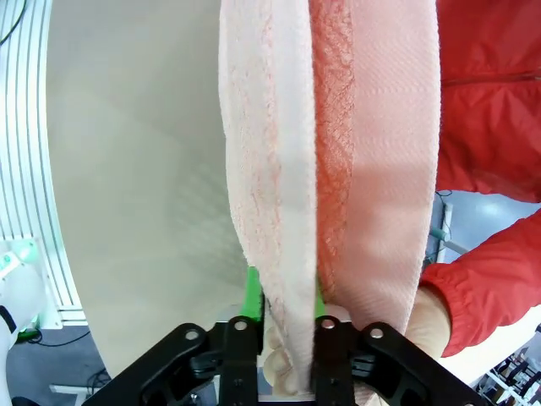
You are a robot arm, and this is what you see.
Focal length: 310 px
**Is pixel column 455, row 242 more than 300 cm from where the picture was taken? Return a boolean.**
False

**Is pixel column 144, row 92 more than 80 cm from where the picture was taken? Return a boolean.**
False

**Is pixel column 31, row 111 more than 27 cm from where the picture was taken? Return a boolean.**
True

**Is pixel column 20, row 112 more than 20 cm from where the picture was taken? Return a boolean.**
True

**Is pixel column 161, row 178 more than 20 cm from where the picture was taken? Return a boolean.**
True

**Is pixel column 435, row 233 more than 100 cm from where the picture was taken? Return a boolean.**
True

